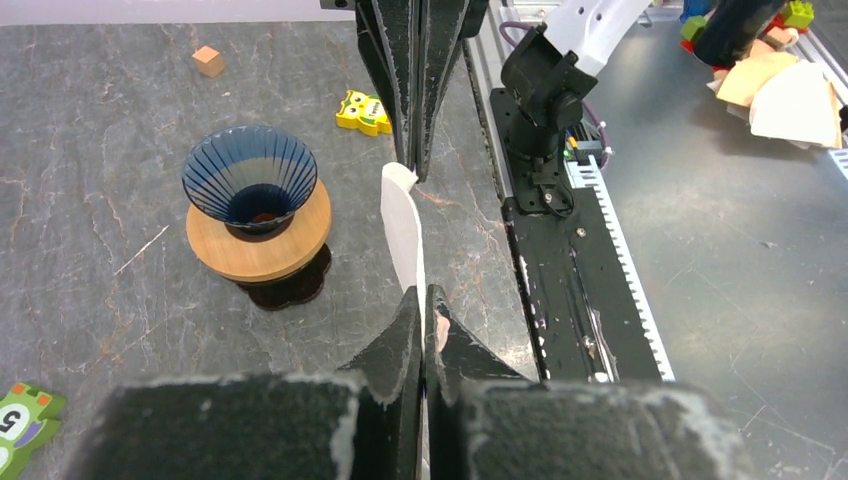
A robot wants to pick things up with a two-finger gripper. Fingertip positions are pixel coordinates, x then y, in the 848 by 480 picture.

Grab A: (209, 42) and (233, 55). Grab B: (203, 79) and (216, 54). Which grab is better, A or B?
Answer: B

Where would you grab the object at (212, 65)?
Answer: [[187, 63], [226, 76]]

